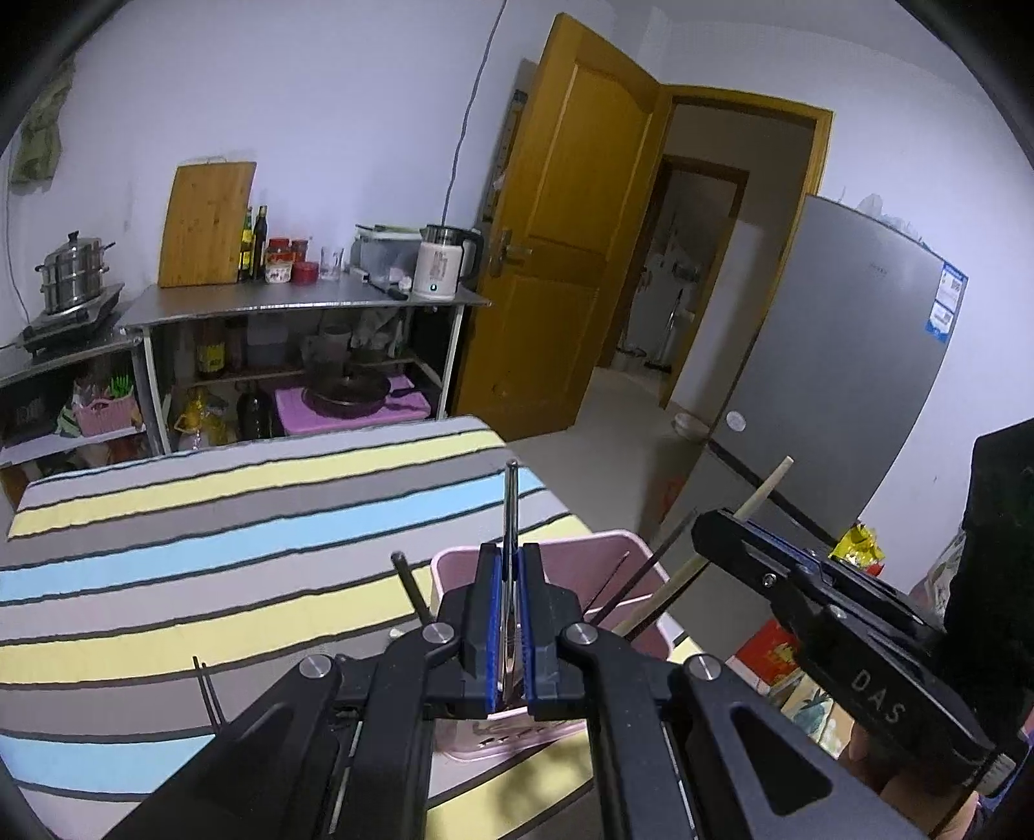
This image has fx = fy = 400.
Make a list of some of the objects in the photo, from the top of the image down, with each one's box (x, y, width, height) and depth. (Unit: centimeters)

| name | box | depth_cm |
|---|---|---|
| dark glass bottle | [251, 205, 17, 76] | 100.2 |
| dark glass bottle | [237, 207, 16, 75] | 101.2 |
| white electric kettle | [412, 224, 72, 76] | 110.2 |
| clear plastic container | [357, 226, 65, 57] | 119.6 |
| clear plastic container | [246, 314, 43, 54] | 116.3 |
| black frying pan | [302, 369, 117, 50] | 123.6 |
| dark glass bottle | [237, 382, 36, 58] | 126.0 |
| pink plastic basket | [431, 530, 251, 231] | 27.3 |

